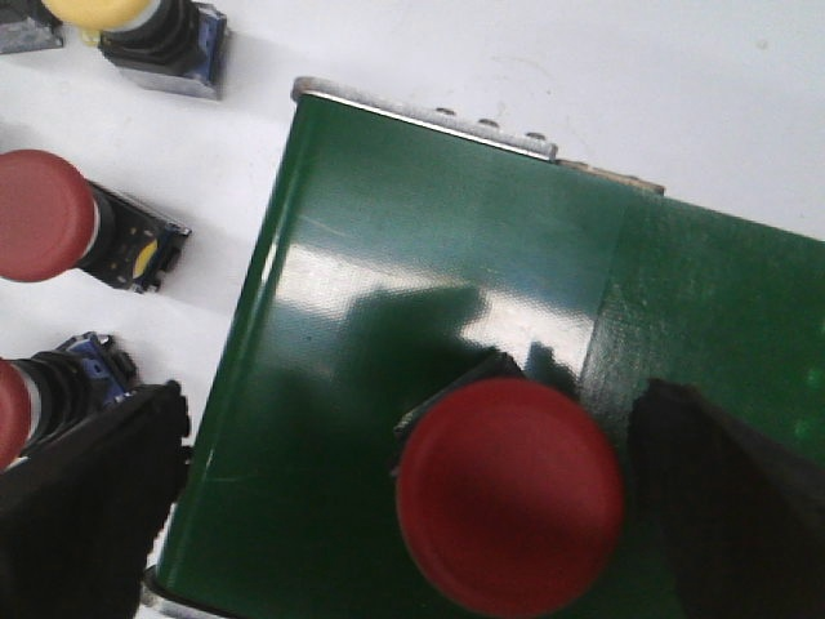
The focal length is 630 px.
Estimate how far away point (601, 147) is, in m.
0.255
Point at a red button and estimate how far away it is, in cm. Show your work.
Pixel: (511, 497)
Edge pixels: (397, 499), (621, 499)
Size in the image = 621 − 397 = 224 px
True size ≈ 4.0 cm
Depth = focal length × true size ÷ size in the image = 630 × 4.0 ÷ 224 = 11.2 cm
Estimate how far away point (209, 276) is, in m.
0.255
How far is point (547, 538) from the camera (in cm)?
11.1
